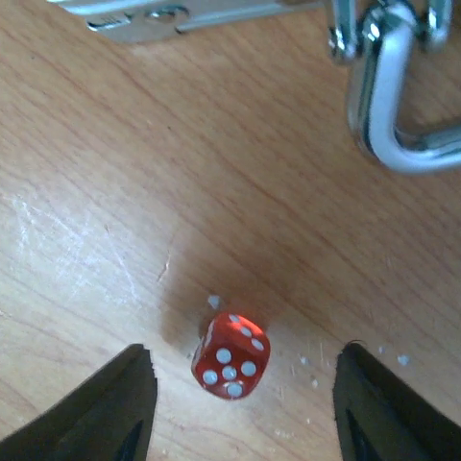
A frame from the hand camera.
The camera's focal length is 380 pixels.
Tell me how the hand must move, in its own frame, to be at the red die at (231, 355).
0.3 centimetres to the left / 0.4 centimetres up / 0.2 centimetres back
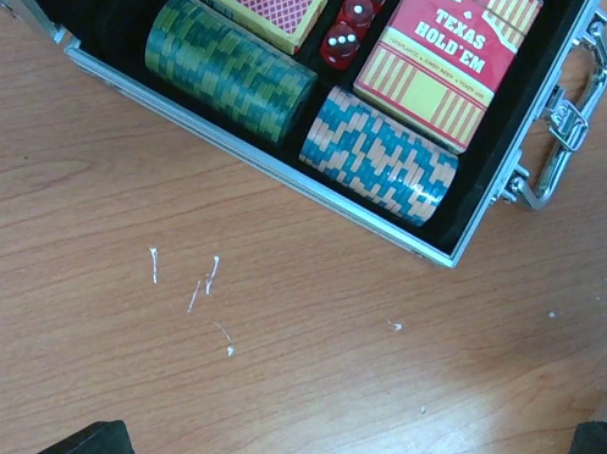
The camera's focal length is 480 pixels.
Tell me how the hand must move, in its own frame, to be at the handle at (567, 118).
11.8 centimetres to the right / 4.2 centimetres up / 20.0 centimetres forward
